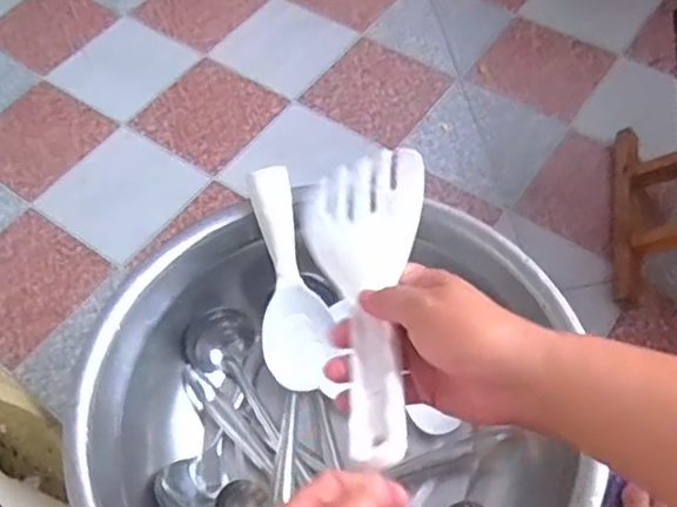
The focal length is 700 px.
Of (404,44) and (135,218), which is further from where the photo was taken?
(404,44)

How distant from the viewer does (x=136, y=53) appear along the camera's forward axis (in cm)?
115.8

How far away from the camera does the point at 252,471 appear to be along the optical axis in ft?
1.86

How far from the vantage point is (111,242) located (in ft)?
3.11

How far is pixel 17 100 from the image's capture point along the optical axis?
3.591ft

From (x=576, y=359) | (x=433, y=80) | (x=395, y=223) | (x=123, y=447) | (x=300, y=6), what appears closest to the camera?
(x=576, y=359)

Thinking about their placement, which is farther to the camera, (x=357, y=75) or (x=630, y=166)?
(x=357, y=75)

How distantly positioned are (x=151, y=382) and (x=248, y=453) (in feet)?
0.33

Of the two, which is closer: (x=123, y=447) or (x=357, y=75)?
(x=123, y=447)

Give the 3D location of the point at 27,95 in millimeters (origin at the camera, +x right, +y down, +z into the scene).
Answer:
(-484, -246, 1087)

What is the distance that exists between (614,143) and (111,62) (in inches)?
31.28

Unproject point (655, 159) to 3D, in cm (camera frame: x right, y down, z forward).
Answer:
(44.5, -13.3, 98.1)

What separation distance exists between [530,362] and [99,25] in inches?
42.96

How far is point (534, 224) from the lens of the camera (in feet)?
3.14

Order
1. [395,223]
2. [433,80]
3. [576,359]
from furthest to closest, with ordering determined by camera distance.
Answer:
[433,80], [395,223], [576,359]

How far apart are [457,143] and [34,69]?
68.3cm

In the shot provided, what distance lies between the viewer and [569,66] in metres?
1.10

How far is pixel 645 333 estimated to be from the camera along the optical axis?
87.7 cm

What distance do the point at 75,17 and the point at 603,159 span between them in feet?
2.95

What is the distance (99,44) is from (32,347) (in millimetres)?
561

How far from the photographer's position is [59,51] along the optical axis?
3.798 feet

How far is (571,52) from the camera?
1.12 m

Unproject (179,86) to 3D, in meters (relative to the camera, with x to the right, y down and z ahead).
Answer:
(-0.254, -0.267, 1.113)
